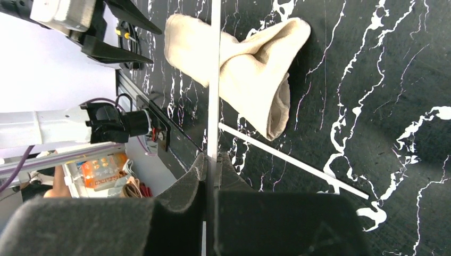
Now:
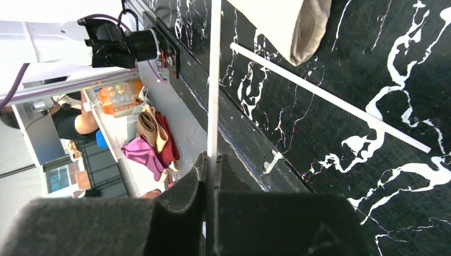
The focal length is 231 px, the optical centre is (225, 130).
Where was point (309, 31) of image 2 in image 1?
[277, 116]
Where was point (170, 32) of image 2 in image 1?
[163, 113]
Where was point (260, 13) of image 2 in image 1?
[242, 105]
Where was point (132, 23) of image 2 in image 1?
[126, 105]
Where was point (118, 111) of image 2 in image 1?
[99, 184]
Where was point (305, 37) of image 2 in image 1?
[275, 121]
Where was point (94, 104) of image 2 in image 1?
[75, 177]
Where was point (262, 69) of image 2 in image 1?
[245, 143]
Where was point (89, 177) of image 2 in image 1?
out of view
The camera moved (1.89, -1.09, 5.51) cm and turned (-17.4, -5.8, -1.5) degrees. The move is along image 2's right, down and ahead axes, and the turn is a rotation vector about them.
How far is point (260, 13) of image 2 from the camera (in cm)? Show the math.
Same point in image 1: (242, 105)
Lens distortion: small
With the camera's turn undone = (242, 105) rotated by (17.4, 5.8, 1.5) degrees = (270, 29)
Disparity in y = 29 - 13 = 16 px
Pixels from centre = 29 - 130 = -101 px
Depth = (focal length · move down - pixels from centre · move ahead) / disparity = (231 · (-1.09) - (-101) · 5.51) / 16 = (-251.79 - (-556.51)) / 16 = 304.72 / 16 = 19.0 cm
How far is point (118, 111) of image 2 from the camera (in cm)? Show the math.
Same point in image 1: (99, 184)
Lens distortion: small
With the camera's turn undone = (99, 184) rotated by (17.4, 5.8, 1.5) degrees = (130, 109)
Disparity in x = 130 - 118 = 12 px
Pixels from centre = 130 - 225 = -95 px
Depth = (focal length · move right - pixels from centre · move ahead) / disparity = (231 · 1.89 - (-95) · 5.51) / 12 = (436.59 - (-523.45)) / 12 = 960.04 / 12 = 80.0 cm
